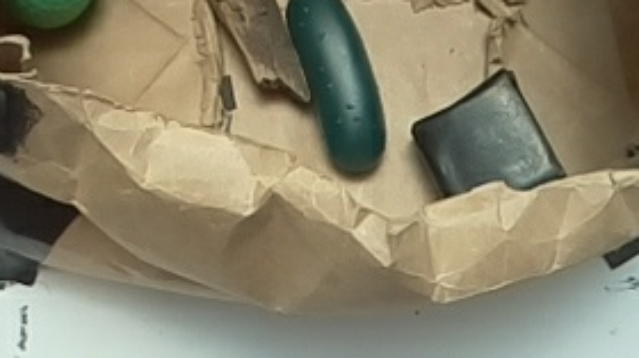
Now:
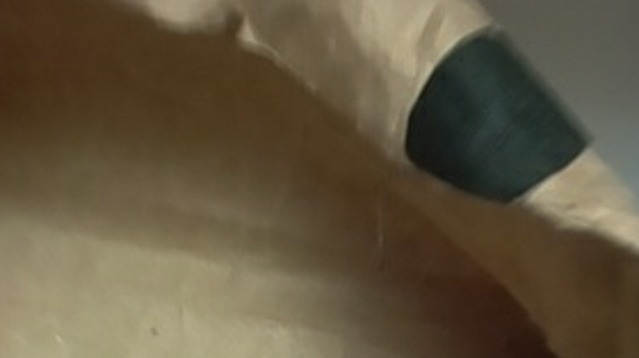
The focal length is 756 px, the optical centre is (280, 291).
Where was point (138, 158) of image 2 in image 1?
out of view
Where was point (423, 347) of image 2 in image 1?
out of view
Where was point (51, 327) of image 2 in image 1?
out of view
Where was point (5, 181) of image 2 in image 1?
out of view
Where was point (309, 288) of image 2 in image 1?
out of view
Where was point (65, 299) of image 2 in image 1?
out of view
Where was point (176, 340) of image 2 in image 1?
out of view
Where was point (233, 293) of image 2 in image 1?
out of view
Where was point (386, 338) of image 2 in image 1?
out of view
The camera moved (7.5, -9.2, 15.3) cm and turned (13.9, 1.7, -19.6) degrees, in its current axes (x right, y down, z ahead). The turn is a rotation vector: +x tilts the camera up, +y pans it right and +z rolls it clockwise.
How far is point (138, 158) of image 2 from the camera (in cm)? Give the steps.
Same point in image 1: out of view, so can't triangulate
Estimated depth: about 18.0 cm
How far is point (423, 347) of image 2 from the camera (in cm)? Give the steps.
Same point in image 1: out of view, so can't triangulate
Estimated depth: about 18.8 cm
